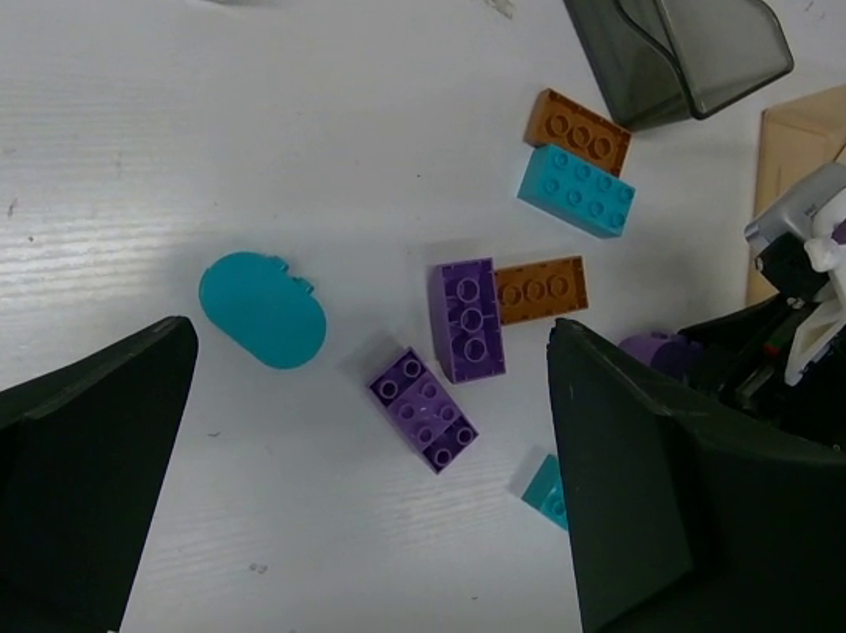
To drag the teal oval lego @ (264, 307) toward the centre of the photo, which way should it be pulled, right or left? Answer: right
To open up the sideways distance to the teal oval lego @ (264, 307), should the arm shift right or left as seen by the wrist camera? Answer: right
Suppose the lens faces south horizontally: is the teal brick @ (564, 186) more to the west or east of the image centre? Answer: west
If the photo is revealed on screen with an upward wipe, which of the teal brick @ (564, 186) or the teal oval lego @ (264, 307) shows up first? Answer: the teal oval lego
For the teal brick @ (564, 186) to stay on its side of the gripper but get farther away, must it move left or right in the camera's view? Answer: right
